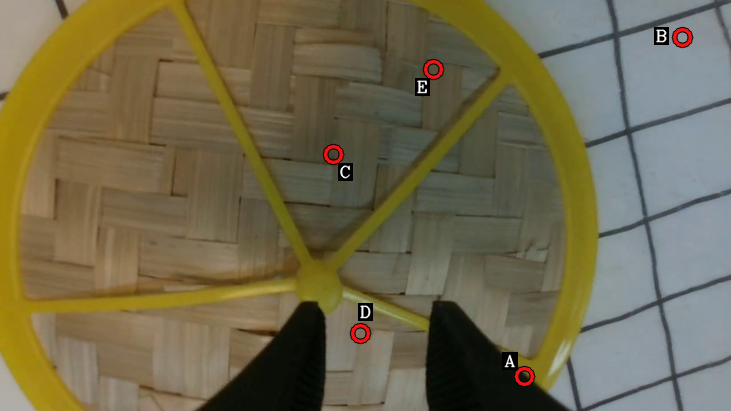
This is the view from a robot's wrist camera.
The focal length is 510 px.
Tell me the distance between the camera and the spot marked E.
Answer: around 171 mm
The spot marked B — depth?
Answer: around 201 mm
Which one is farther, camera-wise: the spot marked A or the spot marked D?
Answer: the spot marked D
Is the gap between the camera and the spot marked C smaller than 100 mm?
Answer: no
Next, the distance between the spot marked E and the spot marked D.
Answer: around 93 mm
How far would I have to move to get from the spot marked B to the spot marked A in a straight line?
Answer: around 178 mm
